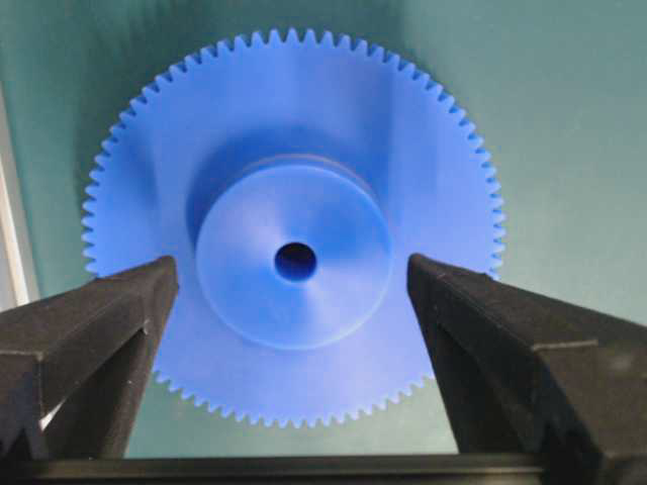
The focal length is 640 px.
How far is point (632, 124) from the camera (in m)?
0.198
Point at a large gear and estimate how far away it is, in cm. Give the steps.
Location: (293, 131)
Opposite edges: (190, 54), (406, 395)
Size in the image = sqrt((406 - 190)**2 + (395 - 54)**2) = 404 px
Actual size ~ 12.6 cm
Depth = focal length * actual size / size in the image = 640 * 12.6 / 404 = 20.0 cm
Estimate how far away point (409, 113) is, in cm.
18.4
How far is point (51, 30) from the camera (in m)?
0.185
